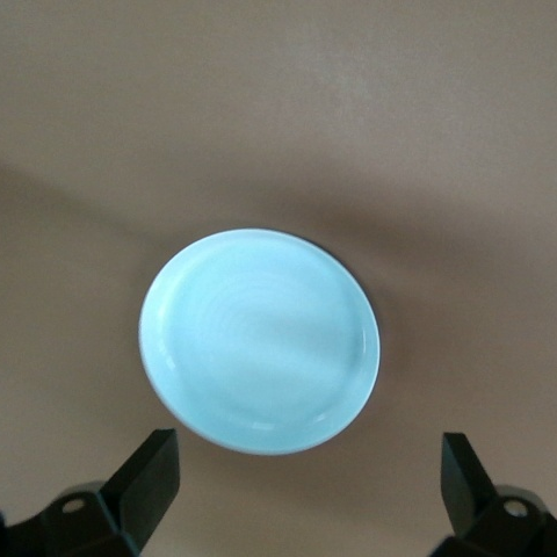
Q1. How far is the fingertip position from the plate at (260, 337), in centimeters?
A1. 20.0 cm

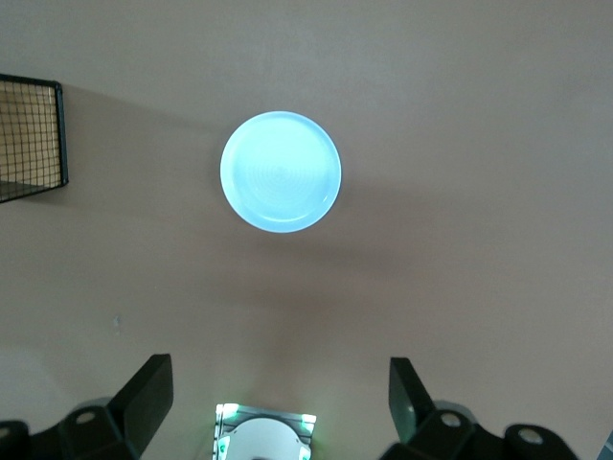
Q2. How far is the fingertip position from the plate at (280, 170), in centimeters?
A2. 44.6 cm

